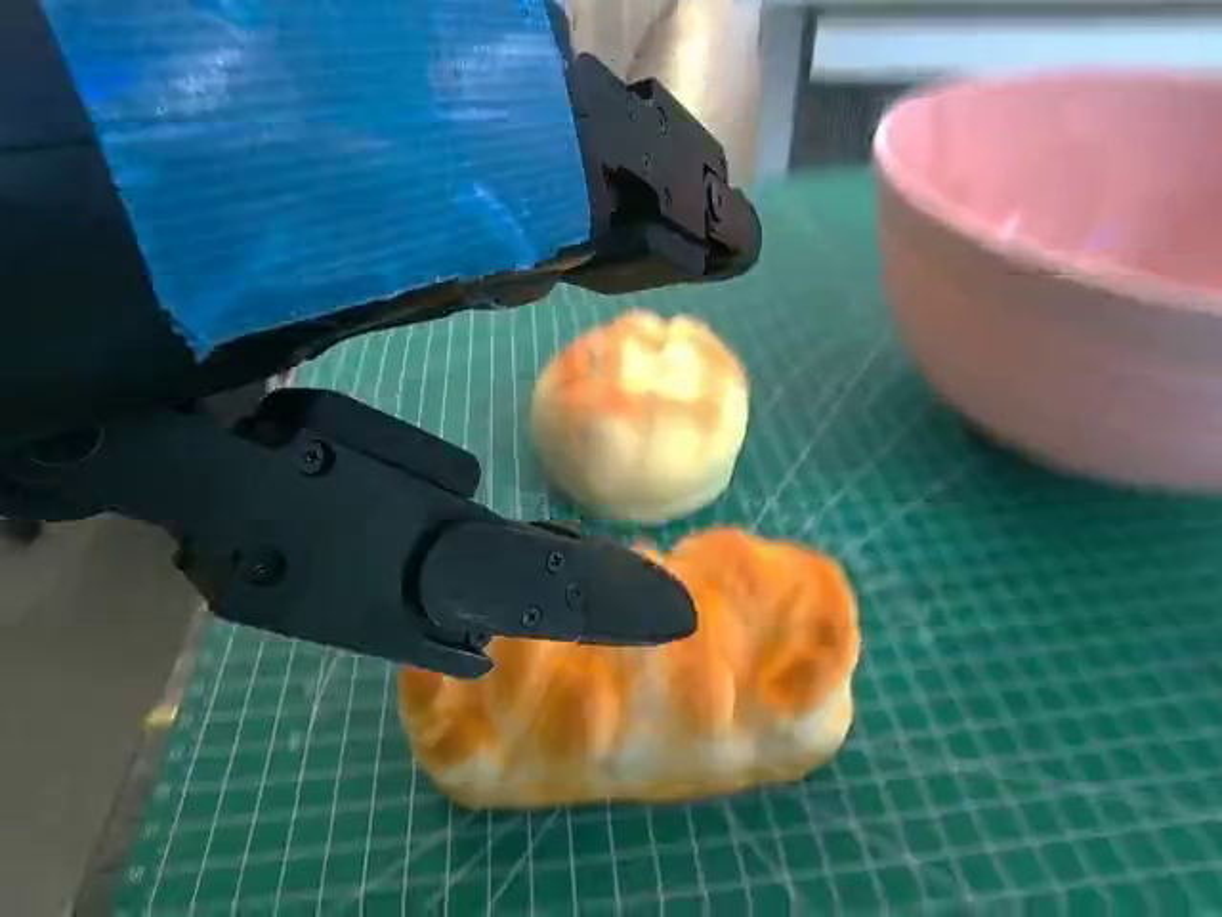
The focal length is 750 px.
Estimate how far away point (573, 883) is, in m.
0.169
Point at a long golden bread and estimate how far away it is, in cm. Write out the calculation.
Position in the image: (650, 690)
Edge pixels: (403, 724), (860, 633)
Size in the image = √((860 - 403)² + (724 - 633)²) = 466 px
True size ≈ 10.6 cm
Distance from the camera = focal length · true size / size in the image = 750 · 10.6 / 466 = 17.1 cm
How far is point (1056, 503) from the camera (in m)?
0.252
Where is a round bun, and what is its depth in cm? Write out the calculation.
Position in the image: (638, 417)
Edge pixels: (532, 403), (746, 430)
Size in the image = √((746 - 532)² + (430 - 403)²) = 216 px
True size ≈ 7.1 cm
Distance from the camera = focal length · true size / size in the image = 750 · 7.1 / 216 = 24.7 cm
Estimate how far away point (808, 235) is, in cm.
41.1
